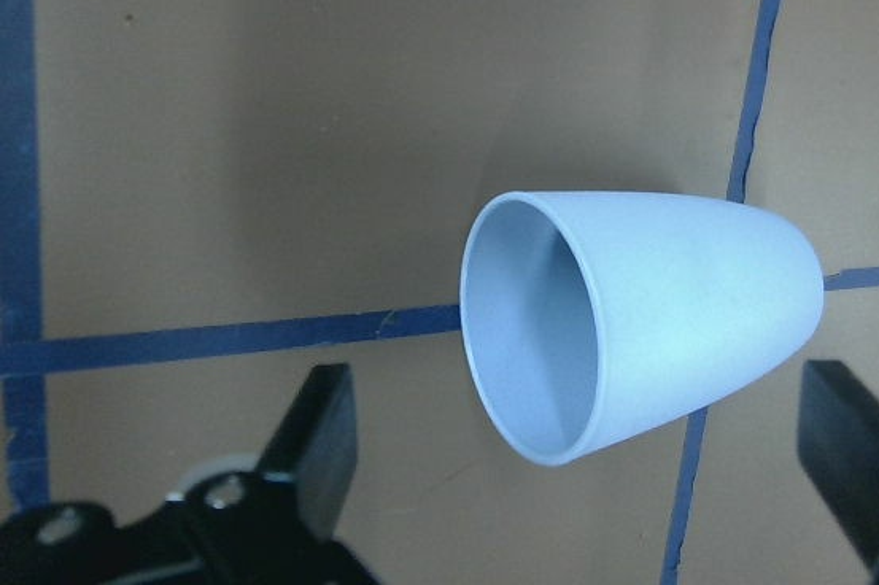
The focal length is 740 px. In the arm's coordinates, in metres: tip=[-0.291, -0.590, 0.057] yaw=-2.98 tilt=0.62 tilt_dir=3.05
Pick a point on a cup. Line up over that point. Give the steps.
Cup: pixel (620, 310)
Going straight down, the gripper lands at: (429, 269)
Gap right in the image ≈ 0.021 m
Gap up in the image ≈ 0.006 m, ignoring height (the point only appears below the landing spot because of the viewpoint)
Image right, in the arm's axes = (cos(yaw), sin(yaw)) = (cos(-2.98), sin(-2.98)) = (-0.987, -0.161)
Image up, in the arm's axes = (-sin(yaw), cos(yaw)) = (0.161, -0.987)
Move = gap right * image right + gap up * image up = 0.021 * (-0.987, -0.161) + 0.006 * (0.161, -0.987) = (-0.020, -0.009) m
New position = tip + move = (-0.291, -0.590) + (-0.020, -0.009) = (-0.311, -0.599) m
Length of the move = sqrt((-0.020)^2 + (-0.009)^2) = 0.022 m
Lined up already (within 0.02 m)? 0.022 >= 0.02, so no
